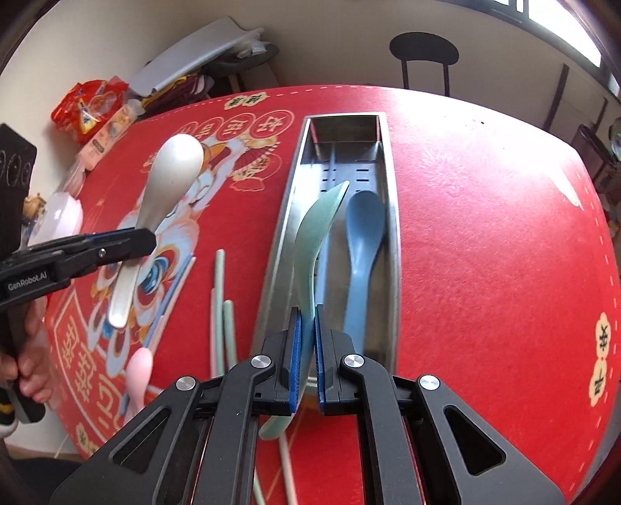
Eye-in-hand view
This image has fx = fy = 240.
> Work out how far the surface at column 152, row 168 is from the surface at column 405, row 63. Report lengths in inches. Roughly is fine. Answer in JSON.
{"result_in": 33}
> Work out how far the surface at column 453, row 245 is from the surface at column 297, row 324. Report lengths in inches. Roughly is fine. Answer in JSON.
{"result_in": 7}
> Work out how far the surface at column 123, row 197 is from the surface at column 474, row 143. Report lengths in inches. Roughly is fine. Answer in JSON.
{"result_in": 24}
